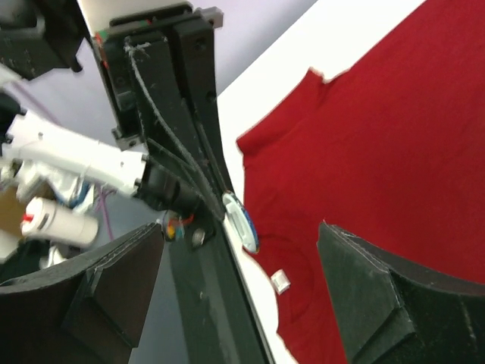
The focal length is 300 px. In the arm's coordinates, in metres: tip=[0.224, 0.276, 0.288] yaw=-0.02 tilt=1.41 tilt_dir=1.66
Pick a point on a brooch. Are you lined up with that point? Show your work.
Brooch: pixel (241, 221)
Spot straight below the gripper: (375, 292)
Error right in the picture ≈ -0.017 m
Error up in the picture ≈ 0.012 m
Picture right, in the arm's axes = (cos(yaw), sin(yaw)) = (cos(-0.02), sin(-0.02)) = (1.000, -0.020)
Picture up, in the arm's axes = (-sin(yaw), cos(yaw)) = (0.020, 1.000)
Move = error right × picture right + error up × picture up = -0.017 × (1.000, -0.020) + 0.012 × (0.020, 1.000) = (-0.017, 0.012) m
Target = tip + move = (0.224, 0.276) + (-0.017, 0.012) = (0.207, 0.288) m
Length of the move = √((-0.017)² + 0.012²) = 0.021 m
Lined up (within 0.02 m)? 0.021 ≥ 0.02, so no
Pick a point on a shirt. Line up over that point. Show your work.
Shirt: pixel (380, 136)
Spot straight below the gripper: (375, 292)
Error right in the picture ≈ 0.051 m
Error up in the picture ≈ 0.213 m
Picture right, in the arm's axes = (cos(yaw), sin(yaw)) = (cos(-0.02), sin(-0.02)) = (1.000, -0.020)
Picture up, in the arm's axes = (-sin(yaw), cos(yaw)) = (0.020, 1.000)
Move = error right × picture right + error up × picture up = 0.051 × (1.000, -0.020) + 0.213 × (0.020, 1.000) = (0.055, 0.212) m
Target = tip + move = (0.224, 0.276) + (0.055, 0.212) = (0.279, 0.488) m
Length of the move = √(0.055² + 0.212²) = 0.219 m
Lined up before moving (within 0.02 m)? 0.219 ≥ 0.02, so no
